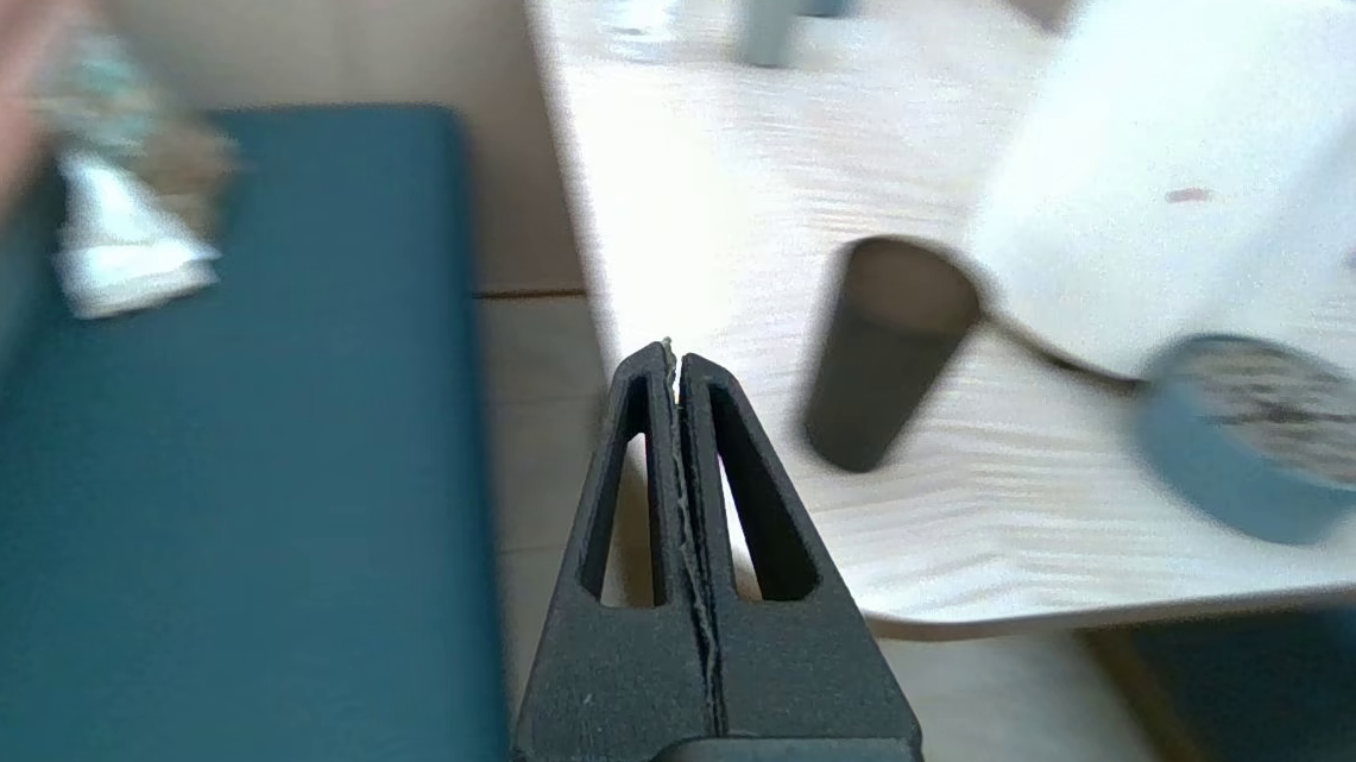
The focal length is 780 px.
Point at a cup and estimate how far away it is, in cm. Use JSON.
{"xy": [881, 350], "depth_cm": 37.3}
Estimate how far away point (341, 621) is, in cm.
69.2
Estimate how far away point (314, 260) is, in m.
1.06
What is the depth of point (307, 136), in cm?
129.8
